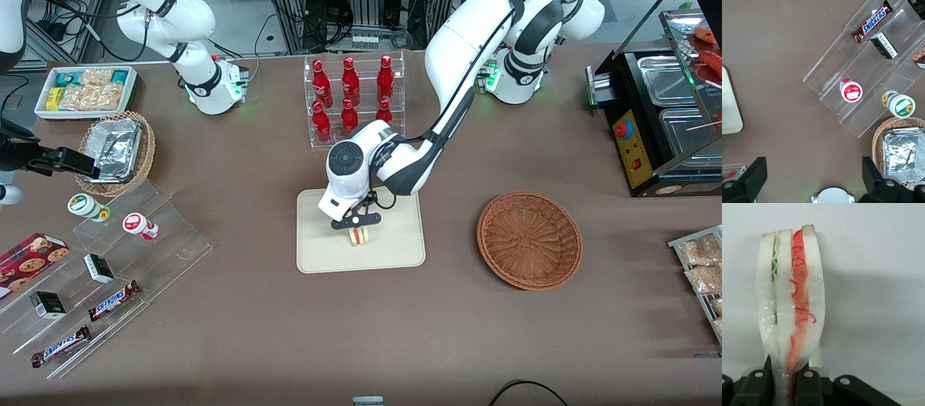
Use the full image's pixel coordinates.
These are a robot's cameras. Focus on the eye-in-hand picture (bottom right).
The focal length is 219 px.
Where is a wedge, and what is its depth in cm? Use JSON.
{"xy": [791, 312], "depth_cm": 13.3}
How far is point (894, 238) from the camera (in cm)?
21.2
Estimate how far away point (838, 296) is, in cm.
22.7
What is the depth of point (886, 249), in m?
0.215
